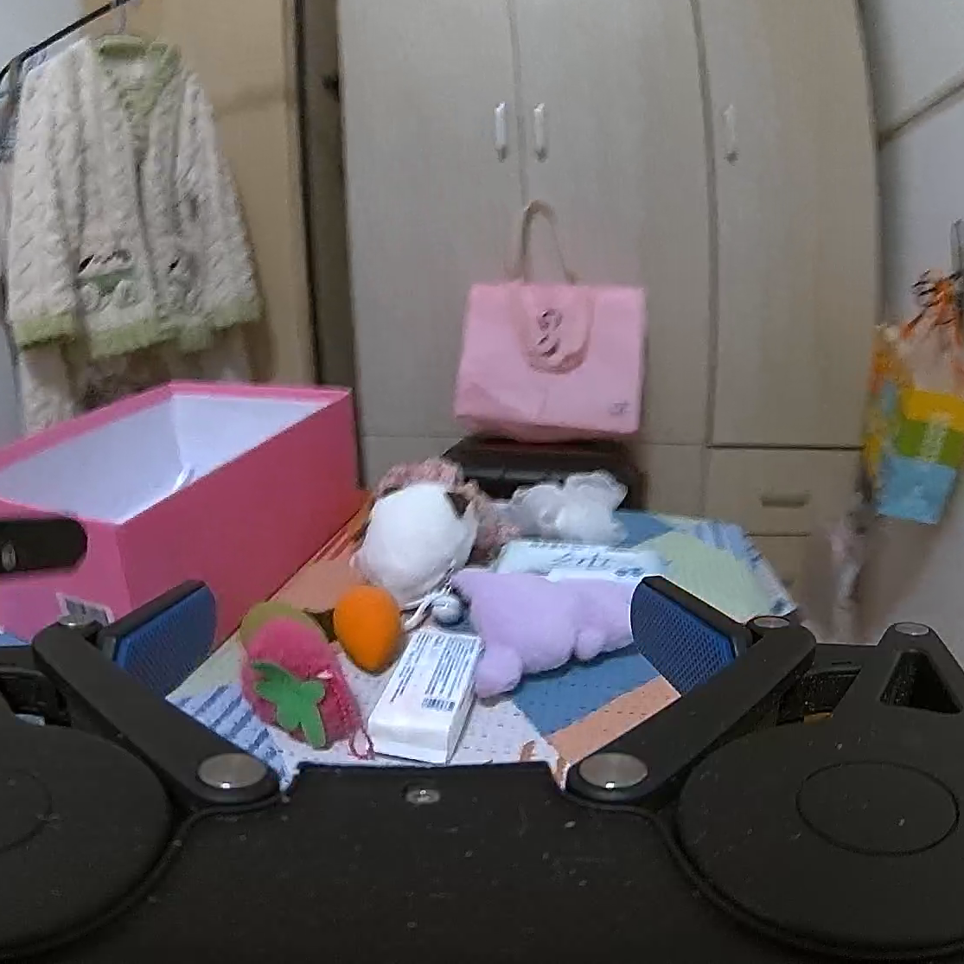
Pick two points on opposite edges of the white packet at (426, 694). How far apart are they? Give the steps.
True size ≈ 4.5 cm
Edge pixels: (385, 687), (473, 703)
Size in the image = √((473 − 385)² + (703 − 687)²) = 89 px
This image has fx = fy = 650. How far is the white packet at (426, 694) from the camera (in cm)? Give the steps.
Distance from the camera = focal length × true size ÷ size in the image = 650 × 4.5 ÷ 89 = 32.9 cm
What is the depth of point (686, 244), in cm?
107.6
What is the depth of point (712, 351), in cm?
112.1
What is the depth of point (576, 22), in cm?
100.2
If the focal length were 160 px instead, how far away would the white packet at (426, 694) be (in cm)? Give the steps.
Distance from the camera = focal length × true size ÷ size in the image = 160 × 4.5 ÷ 89 = 8.1 cm
